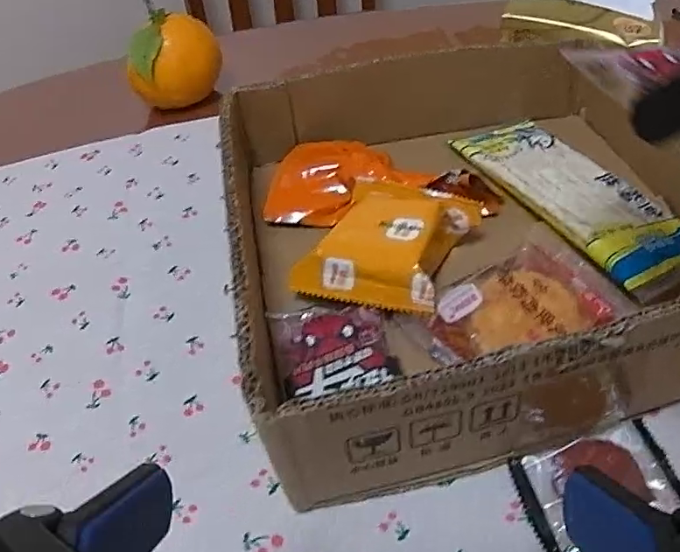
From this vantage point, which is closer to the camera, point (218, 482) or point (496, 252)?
point (218, 482)

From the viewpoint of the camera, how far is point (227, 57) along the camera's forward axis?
0.599m

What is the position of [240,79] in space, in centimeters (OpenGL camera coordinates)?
(-9.0, 17.6, -56.1)

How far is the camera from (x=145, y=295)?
0.370 metres

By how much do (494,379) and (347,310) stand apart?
0.098 m

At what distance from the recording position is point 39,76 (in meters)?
1.250

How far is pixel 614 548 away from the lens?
10.6 cm

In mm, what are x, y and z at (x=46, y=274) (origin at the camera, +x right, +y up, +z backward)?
(-191, 3, -395)

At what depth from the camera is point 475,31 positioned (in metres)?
0.604

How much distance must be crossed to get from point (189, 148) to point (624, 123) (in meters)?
0.311

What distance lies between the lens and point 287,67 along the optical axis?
1.866ft

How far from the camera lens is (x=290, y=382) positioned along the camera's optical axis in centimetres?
28.2

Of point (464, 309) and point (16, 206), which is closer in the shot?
point (464, 309)

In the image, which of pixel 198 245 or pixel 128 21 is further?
pixel 128 21

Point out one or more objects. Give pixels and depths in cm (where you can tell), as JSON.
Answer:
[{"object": "cardboard box", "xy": [550, 413], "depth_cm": 25.3}, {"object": "loose packets", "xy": [611, 456]}, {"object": "cherry-print tablecloth", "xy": [42, 342], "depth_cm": 35.3}]

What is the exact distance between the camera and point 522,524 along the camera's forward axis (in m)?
0.253

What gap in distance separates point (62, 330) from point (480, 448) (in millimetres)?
245

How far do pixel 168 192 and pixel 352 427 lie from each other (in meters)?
0.271
